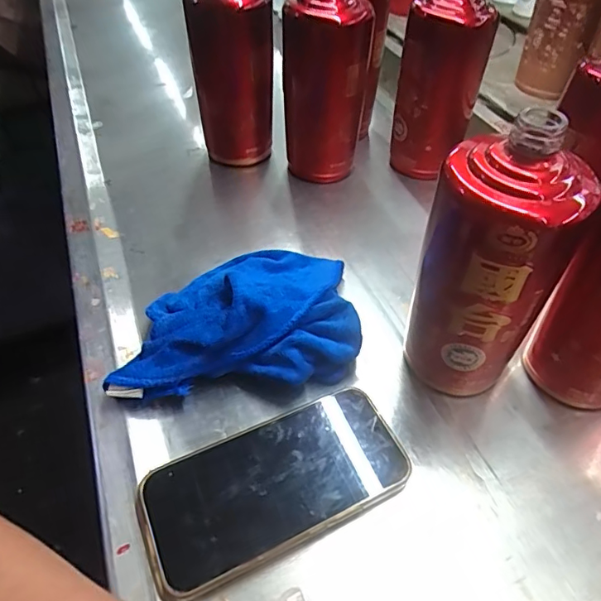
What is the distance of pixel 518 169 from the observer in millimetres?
247

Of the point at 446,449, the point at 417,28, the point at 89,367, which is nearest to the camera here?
the point at 446,449

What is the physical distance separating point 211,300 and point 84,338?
0.330 feet

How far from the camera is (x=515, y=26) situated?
0.730 metres

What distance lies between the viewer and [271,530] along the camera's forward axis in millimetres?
290

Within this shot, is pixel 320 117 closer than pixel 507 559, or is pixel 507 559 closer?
pixel 507 559

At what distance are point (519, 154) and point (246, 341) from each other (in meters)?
0.209

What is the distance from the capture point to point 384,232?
0.482 meters

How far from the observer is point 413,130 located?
0.505 meters

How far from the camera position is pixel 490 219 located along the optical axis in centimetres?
24.5

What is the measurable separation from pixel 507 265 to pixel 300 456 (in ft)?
0.565

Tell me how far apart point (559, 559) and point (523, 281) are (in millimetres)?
168

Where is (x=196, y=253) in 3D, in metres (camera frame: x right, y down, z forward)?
(-0.096, -0.044, 0.466)

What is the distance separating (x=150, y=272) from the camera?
455 mm

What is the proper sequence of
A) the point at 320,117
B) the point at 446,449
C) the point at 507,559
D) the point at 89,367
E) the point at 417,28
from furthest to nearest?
the point at 320,117 > the point at 417,28 > the point at 89,367 > the point at 446,449 > the point at 507,559

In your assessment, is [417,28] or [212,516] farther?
[417,28]

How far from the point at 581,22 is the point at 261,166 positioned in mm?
377

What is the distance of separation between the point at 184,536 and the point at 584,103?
401 mm

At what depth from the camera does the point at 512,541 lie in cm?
29.6

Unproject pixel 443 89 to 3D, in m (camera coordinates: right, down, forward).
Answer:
(0.138, -0.203, 0.470)

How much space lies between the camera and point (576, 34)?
20.67 inches

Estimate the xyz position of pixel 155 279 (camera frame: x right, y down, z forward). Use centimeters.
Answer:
(-13.0, -1.9, 45.1)
